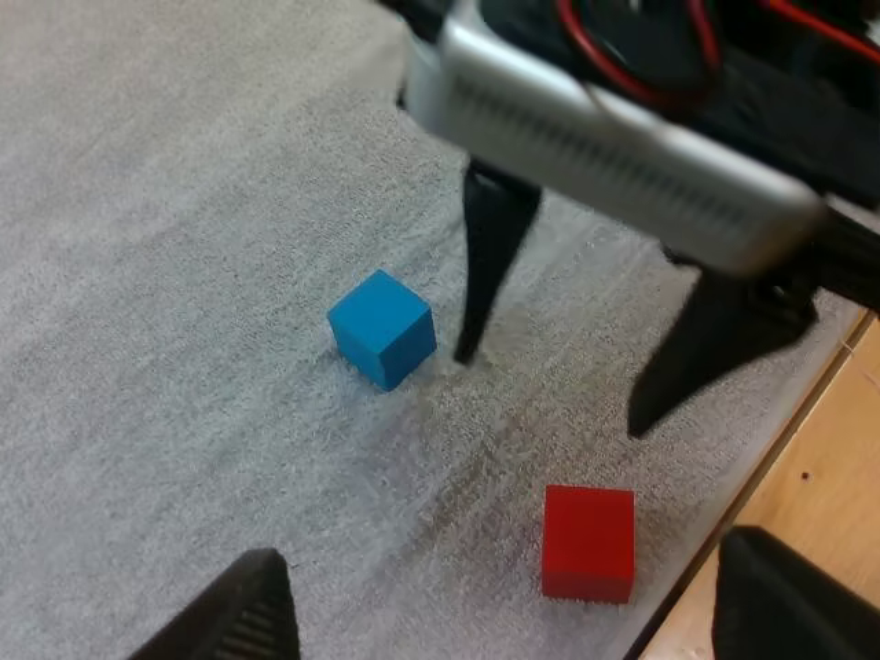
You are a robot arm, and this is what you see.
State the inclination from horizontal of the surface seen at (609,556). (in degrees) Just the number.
17

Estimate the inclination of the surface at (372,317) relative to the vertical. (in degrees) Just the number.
89

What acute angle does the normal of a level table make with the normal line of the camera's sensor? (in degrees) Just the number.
34

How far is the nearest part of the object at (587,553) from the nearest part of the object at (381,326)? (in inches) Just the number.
4.5

